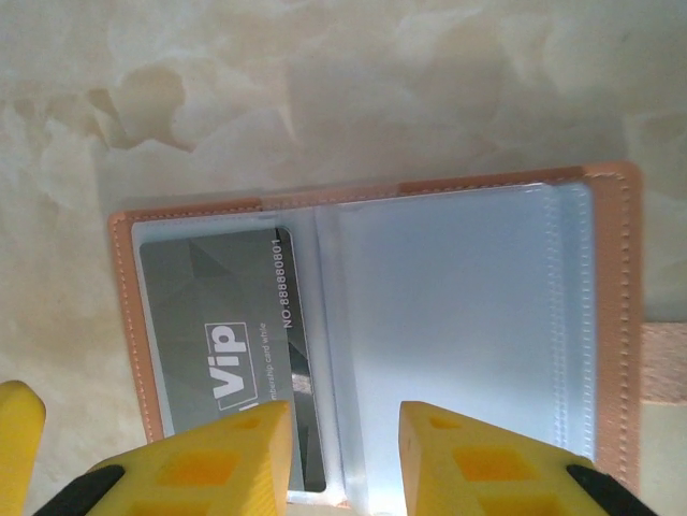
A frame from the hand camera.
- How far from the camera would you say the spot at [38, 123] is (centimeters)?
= 15.6
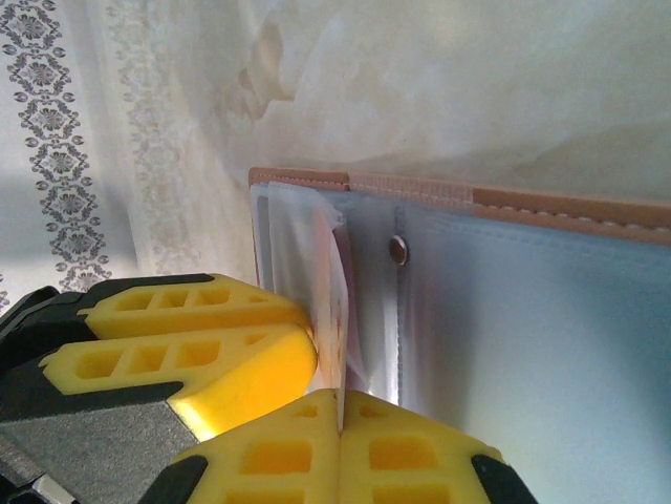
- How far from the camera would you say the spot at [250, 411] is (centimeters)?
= 9.9
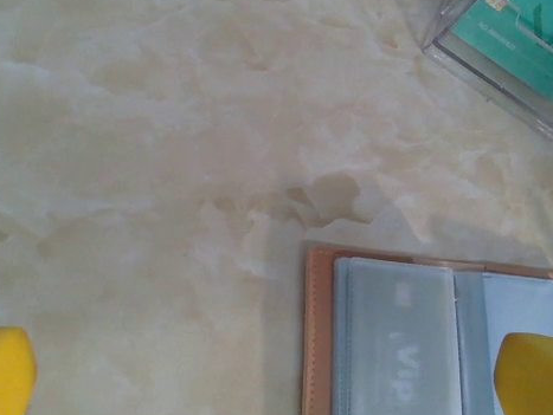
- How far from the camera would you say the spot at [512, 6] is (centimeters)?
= 26.0
